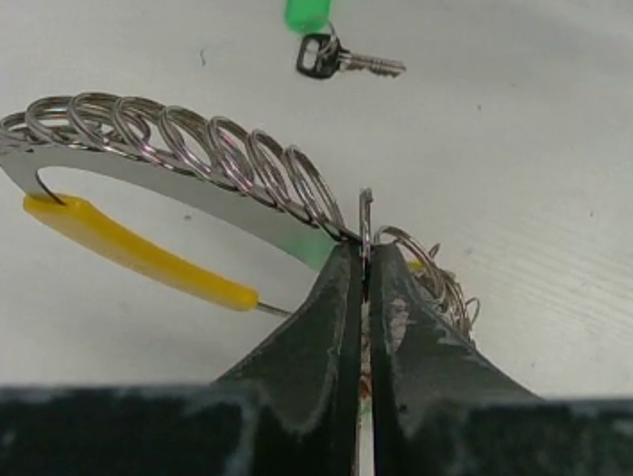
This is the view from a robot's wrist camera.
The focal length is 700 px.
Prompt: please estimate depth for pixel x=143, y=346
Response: Estimated at 31 cm.

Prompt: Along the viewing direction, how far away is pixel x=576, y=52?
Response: Estimated at 32 cm.

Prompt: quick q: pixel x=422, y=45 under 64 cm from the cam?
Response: yes

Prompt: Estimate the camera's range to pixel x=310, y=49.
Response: Pixel x=310, y=49 sits about 34 cm away.

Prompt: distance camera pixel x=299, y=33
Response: Around 34 cm.

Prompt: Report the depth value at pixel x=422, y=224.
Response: I'd say 31 cm.

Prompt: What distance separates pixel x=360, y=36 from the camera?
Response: It's about 34 cm away.

